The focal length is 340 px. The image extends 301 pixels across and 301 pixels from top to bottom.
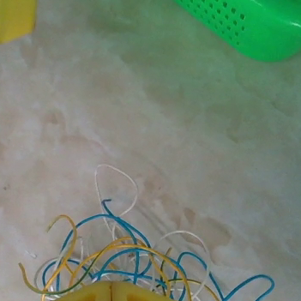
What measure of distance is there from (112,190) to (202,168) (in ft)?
0.232

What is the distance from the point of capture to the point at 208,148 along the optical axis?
27.1 centimetres

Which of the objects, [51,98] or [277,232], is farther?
[51,98]

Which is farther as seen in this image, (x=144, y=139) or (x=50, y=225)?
(x=144, y=139)

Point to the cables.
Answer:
[125,259]

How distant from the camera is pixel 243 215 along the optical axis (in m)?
0.257

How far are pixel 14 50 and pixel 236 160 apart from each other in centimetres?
20.9

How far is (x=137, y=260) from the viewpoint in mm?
242

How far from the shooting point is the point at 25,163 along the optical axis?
260 millimetres

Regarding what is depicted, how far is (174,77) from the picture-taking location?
11.31 inches

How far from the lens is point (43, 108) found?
0.274 m

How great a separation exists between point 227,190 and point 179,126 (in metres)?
0.062

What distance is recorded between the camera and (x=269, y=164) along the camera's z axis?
270 millimetres

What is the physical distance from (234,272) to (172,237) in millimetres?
50

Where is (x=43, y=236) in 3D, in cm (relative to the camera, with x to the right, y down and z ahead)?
(-8.0, 6.5, 24.4)

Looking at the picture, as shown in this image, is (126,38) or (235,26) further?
(126,38)

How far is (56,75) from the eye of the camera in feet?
0.929

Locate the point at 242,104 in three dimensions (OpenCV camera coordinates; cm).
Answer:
(7.2, -3.6, 28.3)
